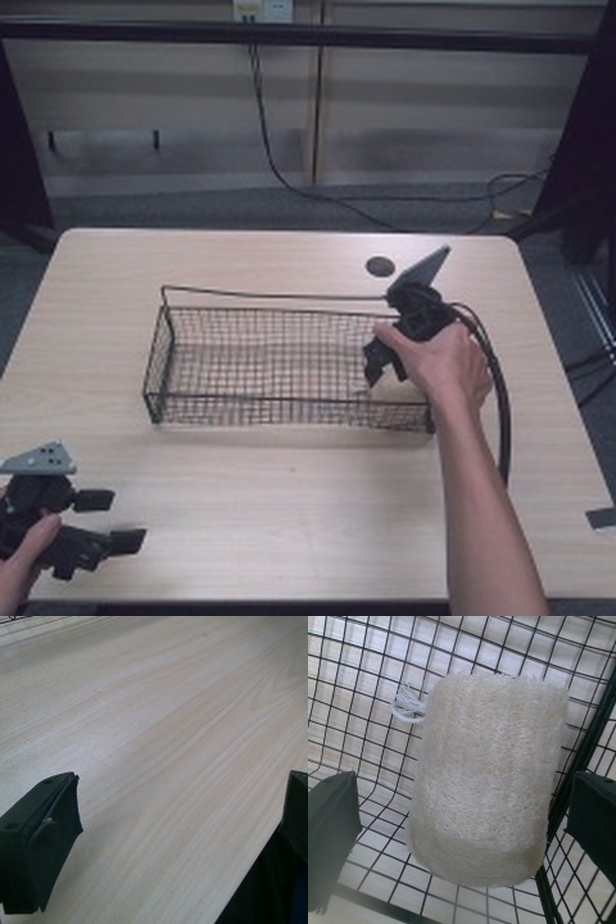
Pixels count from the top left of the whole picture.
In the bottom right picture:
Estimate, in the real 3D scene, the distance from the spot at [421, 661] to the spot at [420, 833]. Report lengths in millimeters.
Around 97 mm.
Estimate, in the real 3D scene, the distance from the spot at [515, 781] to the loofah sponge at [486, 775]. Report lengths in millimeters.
Around 10 mm.
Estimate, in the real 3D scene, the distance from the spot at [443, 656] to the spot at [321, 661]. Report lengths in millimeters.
Around 75 mm.
